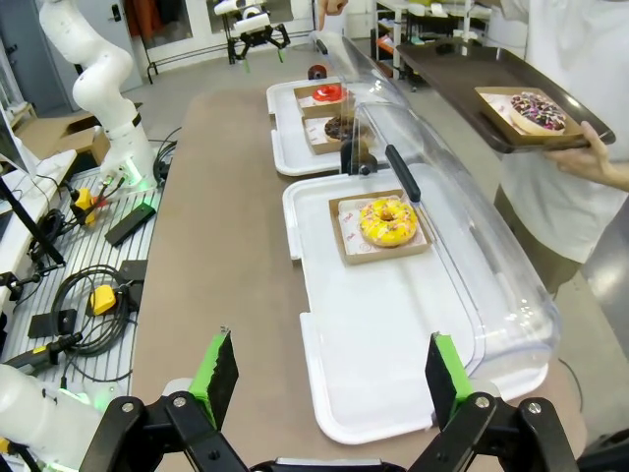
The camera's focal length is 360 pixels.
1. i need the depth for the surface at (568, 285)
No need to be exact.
59 in
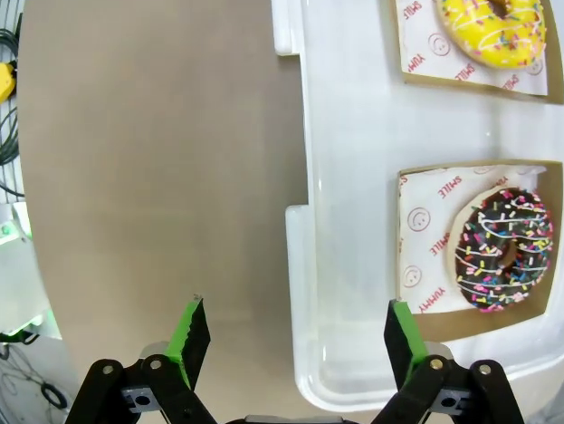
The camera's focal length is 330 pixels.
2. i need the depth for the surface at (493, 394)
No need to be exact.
3 in
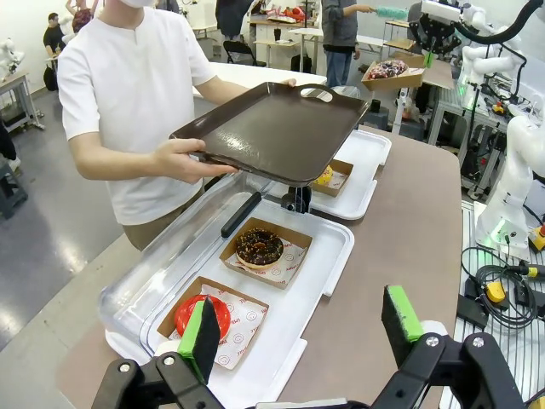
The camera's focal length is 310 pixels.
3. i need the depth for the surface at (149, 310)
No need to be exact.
13 in
